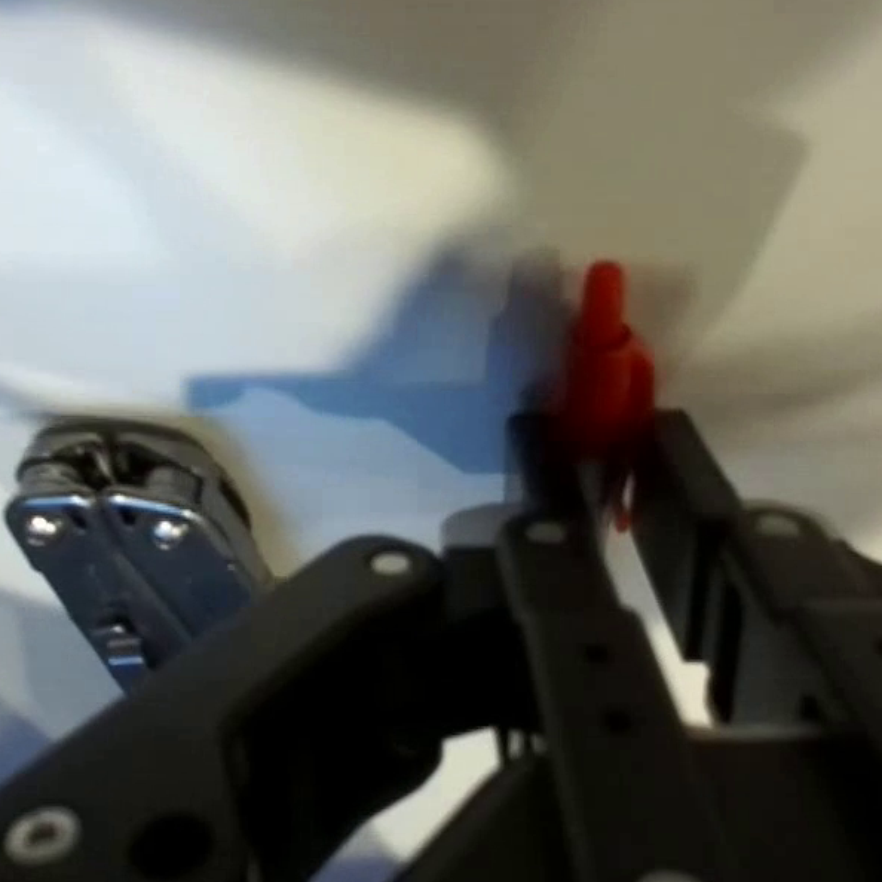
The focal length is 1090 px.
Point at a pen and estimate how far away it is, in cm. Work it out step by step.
Location: (609, 388)
Edges: (557, 384), (653, 405)
Apparent span = √((653 − 557)² + (405 − 384)²) = 98 px
Actual span ≈ 1.4 cm
Depth = focal length × actual span ÷ apparent span = 1090 × 1.4 ÷ 98 = 15.6 cm
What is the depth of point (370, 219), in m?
0.147
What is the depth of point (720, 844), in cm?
7.4
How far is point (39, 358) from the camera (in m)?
0.161
